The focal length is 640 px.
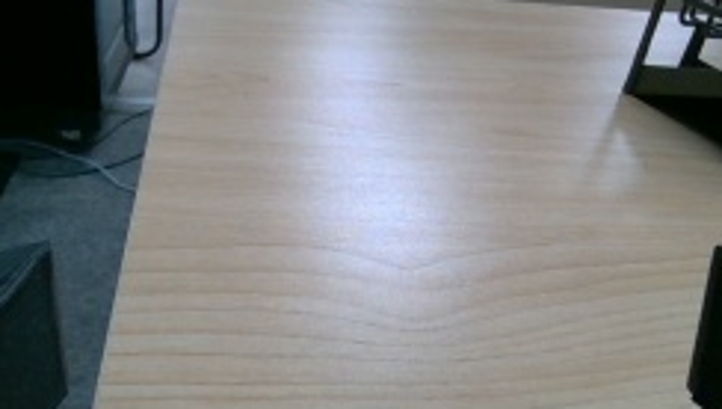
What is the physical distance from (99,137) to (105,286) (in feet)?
1.859

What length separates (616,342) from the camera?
0.200 meters

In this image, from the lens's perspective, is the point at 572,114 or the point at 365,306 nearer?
the point at 365,306

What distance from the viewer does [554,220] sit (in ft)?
0.839

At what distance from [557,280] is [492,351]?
47 millimetres

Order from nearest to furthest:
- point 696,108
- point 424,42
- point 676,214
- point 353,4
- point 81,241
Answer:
point 676,214 → point 696,108 → point 424,42 → point 353,4 → point 81,241

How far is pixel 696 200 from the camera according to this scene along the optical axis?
28.5 cm

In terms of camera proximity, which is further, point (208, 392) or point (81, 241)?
point (81, 241)

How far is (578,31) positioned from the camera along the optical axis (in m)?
0.488

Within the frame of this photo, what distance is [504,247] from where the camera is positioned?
235 millimetres

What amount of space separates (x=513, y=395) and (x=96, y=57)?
134.5 centimetres

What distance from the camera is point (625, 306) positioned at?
215mm

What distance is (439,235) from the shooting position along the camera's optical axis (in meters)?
0.236

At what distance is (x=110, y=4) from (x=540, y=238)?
154.1 cm

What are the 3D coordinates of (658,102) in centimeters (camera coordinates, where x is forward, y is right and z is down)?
(38.1, 16.9, -5.8)

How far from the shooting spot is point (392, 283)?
210mm

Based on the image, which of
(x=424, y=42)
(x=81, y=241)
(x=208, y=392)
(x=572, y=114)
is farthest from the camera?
(x=81, y=241)

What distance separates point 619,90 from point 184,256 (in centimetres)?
29.0

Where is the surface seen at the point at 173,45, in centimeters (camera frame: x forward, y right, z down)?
(36.3, -10.8, -9.0)

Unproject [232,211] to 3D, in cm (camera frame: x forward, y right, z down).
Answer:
(23.2, -4.7, 0.3)

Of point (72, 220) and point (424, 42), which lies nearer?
point (424, 42)

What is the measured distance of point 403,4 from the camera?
19.49 inches

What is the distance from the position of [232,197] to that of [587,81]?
25.2 cm
